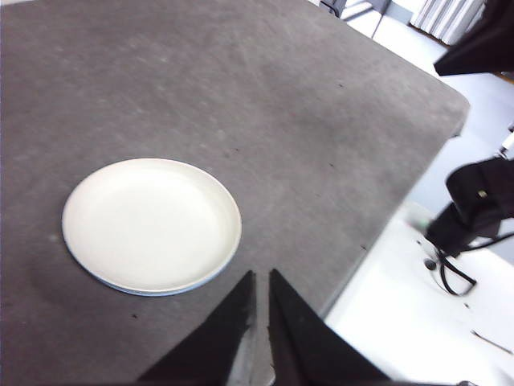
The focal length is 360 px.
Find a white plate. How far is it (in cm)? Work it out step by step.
Position in the image: (152, 224)
Edge pixels: (63, 227), (241, 227)
Size in the image = 241 - 63 = 178 px
Actual size ≈ 21.1 cm
Depth = focal length * actual size / size in the image = 360 * 21.1 / 178 = 42.7 cm
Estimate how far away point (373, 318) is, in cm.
46.6
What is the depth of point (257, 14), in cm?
92.2
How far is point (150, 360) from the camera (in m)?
0.373
